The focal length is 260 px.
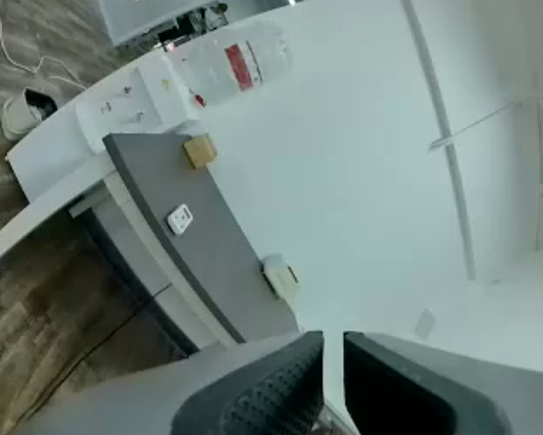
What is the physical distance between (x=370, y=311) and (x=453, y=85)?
1.645m

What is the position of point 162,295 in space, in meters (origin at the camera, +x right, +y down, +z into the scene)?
(-0.584, 0.408, 1.360)

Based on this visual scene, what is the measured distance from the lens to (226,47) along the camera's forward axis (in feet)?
2.923

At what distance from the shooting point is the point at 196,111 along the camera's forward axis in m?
1.153

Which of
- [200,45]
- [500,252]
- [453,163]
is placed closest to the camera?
[200,45]

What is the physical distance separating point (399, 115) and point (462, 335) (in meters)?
1.804

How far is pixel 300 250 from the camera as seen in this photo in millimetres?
1477

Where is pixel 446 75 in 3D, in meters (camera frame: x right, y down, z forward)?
(1.063, -0.912, 1.264)

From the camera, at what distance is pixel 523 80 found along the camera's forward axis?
133.3 cm

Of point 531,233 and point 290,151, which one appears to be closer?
point 290,151

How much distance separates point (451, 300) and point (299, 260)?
1.451 m

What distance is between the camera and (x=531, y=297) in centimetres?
151.8

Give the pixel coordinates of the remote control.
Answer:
(181, 220)

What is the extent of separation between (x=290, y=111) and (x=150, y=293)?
120.2 centimetres

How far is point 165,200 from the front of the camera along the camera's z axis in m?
0.693

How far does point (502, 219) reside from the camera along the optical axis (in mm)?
1653

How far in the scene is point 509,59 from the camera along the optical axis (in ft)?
4.171

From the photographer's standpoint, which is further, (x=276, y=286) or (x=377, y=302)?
(x=377, y=302)
